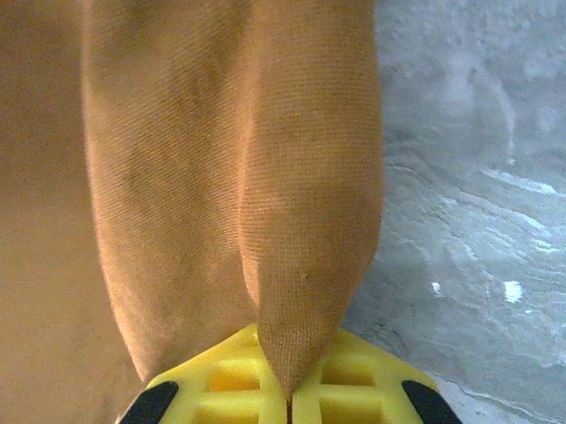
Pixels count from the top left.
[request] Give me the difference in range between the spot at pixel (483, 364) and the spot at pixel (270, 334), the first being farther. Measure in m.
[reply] 0.073 metres.
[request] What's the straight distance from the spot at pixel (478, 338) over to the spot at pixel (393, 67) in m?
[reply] 0.117 metres.
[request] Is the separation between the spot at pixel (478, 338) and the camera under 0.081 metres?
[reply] Nope.
